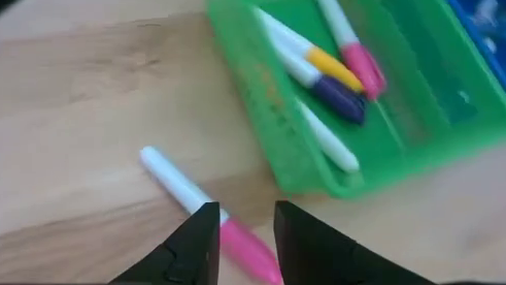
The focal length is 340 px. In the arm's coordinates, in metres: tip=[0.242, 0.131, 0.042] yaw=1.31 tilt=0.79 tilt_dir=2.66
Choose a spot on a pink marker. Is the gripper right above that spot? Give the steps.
Pink marker: pixel (245, 250)
Where the gripper would land: (217, 246)
Offset right in the picture ≈ 0.013 m
Offset up in the picture ≈ -0.003 m
Picture right, in the arm's axes = (cos(yaw), sin(yaw)) = (cos(1.31), sin(1.31)) = (0.258, 0.966)
Picture up, in the arm's axes = (-sin(yaw), cos(yaw)) = (-0.966, 0.258)
Move = offset right × picture right + offset up × picture up = 0.013 × (0.258, 0.966) + (-0.003) × (-0.966, 0.258) = (0.006, 0.012) m
Target = tip + move = (0.242, 0.131) + (0.006, 0.012) = (0.248, 0.143) m
Distance to move = √(0.006² + 0.012²) = 0.013 m
Lined up (within 0.02 m)? 0.013 < 0.02, so yes
